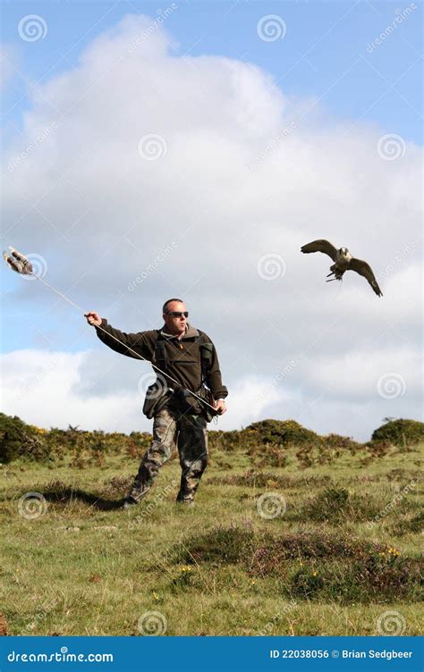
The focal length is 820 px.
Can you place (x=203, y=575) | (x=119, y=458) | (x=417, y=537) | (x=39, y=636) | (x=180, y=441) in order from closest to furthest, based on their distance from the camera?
(x=39, y=636) → (x=203, y=575) → (x=417, y=537) → (x=180, y=441) → (x=119, y=458)

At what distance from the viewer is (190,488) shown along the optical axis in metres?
13.2

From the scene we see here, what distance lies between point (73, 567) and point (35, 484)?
589 cm

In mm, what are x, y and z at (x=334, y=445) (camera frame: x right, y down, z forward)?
(3680, 3278, 24391)

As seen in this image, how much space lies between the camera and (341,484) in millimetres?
15773

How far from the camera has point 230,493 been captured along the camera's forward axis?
14406 millimetres

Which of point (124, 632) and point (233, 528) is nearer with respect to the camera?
point (124, 632)

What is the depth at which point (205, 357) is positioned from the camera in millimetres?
13273

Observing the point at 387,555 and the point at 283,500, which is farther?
the point at 283,500

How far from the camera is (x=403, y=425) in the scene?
27672mm

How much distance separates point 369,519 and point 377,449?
36.6 feet

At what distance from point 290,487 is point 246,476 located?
1.01m

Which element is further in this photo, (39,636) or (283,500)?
(283,500)

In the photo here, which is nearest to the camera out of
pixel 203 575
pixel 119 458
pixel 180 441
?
pixel 203 575

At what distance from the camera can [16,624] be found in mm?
7336

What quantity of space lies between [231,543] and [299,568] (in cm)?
102

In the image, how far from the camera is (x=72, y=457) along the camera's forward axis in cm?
2155

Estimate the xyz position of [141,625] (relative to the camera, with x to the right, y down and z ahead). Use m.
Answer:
(-0.62, 2.57, 7.25)

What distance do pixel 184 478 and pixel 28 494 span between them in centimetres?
298

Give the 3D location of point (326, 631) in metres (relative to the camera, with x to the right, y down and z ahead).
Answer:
(1.00, 2.58, 7.12)

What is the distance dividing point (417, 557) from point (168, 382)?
511 cm

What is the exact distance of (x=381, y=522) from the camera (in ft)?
39.0

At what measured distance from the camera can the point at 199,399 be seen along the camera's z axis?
43.0 ft
